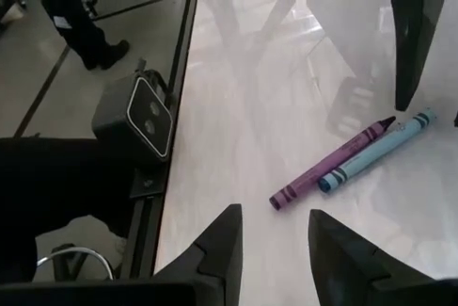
Relative to my fingers, the pale teal-blue crayon @ (x=411, y=128) is on my right.
Relative to my fingers, the purple crayon @ (x=305, y=183) is on my right.
Seen from the wrist camera, the pale teal-blue crayon @ (x=411, y=128) sits off the gripper axis vertically, at 16 mm up.
The approach depth from the fingertips to the pale teal-blue crayon @ (x=411, y=128) is about 83 mm.
The camera depth at the purple crayon @ (x=305, y=183) is 177 mm.
